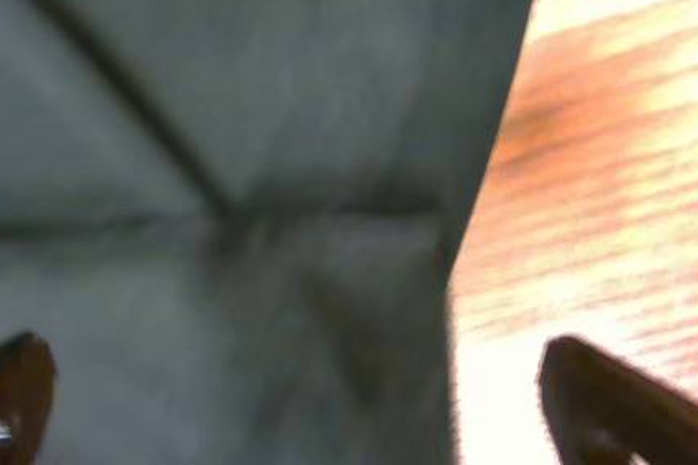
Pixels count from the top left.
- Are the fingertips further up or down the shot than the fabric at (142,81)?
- down
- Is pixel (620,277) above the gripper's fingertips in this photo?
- yes
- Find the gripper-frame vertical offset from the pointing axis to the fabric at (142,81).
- 2.6cm up
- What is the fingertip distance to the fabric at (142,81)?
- around 10.7cm
